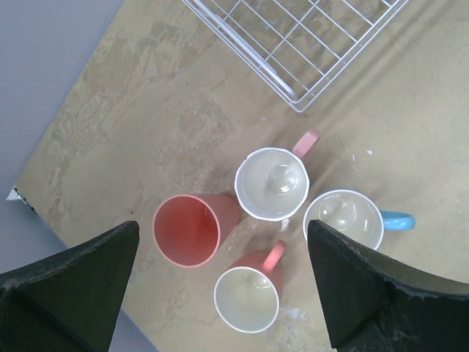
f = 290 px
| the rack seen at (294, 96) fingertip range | 31.0cm. |
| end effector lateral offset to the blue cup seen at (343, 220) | 15.9cm to the right. |
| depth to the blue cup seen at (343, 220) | 40.5cm. |
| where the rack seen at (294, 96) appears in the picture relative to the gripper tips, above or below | Above. |
